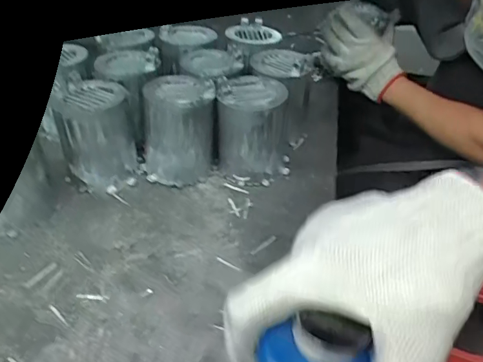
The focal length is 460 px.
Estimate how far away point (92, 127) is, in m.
0.533
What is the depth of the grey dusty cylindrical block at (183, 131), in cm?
58.8
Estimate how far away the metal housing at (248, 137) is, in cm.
59.0
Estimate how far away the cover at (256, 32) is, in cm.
71.6
